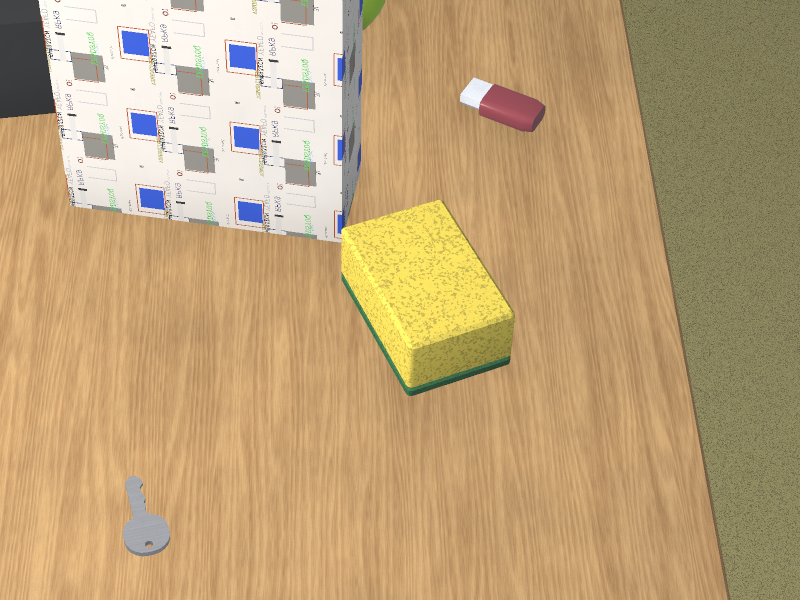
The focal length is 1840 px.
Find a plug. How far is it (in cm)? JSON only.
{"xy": [503, 105], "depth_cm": 110.0}
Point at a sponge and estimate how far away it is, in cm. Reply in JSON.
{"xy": [426, 297], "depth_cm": 95.6}
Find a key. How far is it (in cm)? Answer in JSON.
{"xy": [143, 524], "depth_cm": 90.2}
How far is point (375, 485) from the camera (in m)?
0.925
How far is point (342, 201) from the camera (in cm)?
101.5
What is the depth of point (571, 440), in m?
0.947
